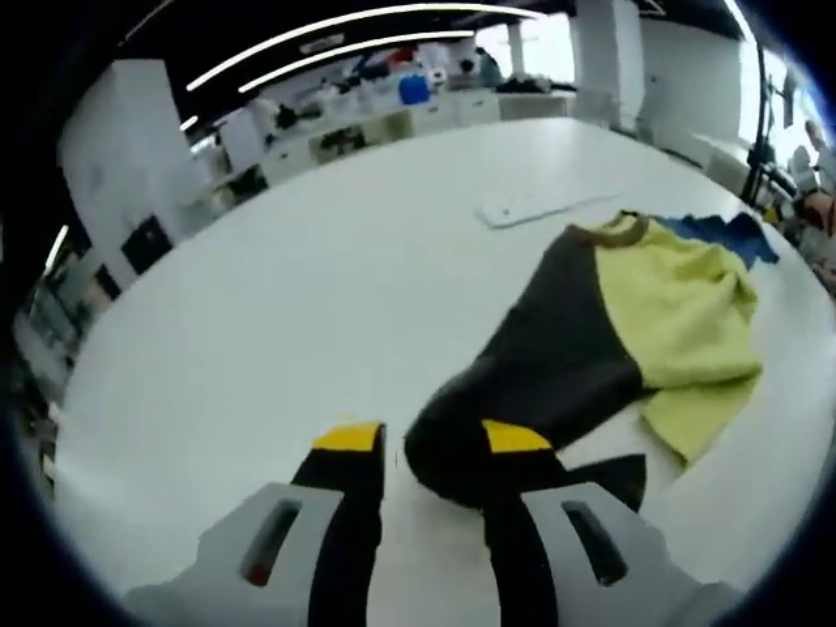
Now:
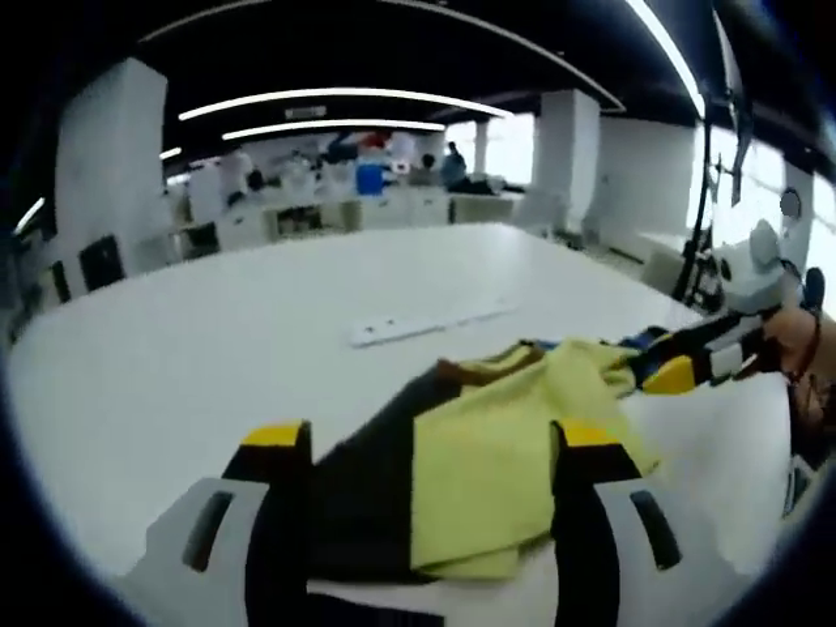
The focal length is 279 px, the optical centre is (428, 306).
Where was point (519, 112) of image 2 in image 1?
[551, 13]
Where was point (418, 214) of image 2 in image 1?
[469, 117]
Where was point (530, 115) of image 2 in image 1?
[564, 15]
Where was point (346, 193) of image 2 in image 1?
[391, 106]
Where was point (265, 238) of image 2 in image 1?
[314, 165]
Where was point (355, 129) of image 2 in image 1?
[379, 49]
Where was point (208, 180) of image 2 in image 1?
[241, 127]
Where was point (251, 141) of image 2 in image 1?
[270, 85]
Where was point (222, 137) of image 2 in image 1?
[239, 91]
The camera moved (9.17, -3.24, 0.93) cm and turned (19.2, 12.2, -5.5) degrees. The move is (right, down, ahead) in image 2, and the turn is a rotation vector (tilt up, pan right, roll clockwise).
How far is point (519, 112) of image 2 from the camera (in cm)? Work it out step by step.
Match in image 1: (551, 13)
Lens distortion: too large to triangulate
Depth ≈ 426.5 cm
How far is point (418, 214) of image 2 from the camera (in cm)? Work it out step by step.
Match in image 1: (469, 117)
Lens distortion: too large to triangulate
Depth ≈ 223.9 cm
